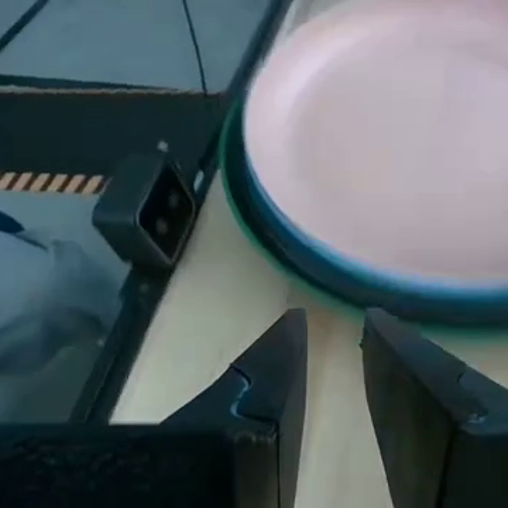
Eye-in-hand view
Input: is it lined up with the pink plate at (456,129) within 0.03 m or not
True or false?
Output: False.
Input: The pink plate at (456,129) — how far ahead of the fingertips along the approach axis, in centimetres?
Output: 15.6
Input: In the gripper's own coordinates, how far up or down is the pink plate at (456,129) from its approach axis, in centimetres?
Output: 3.0 up
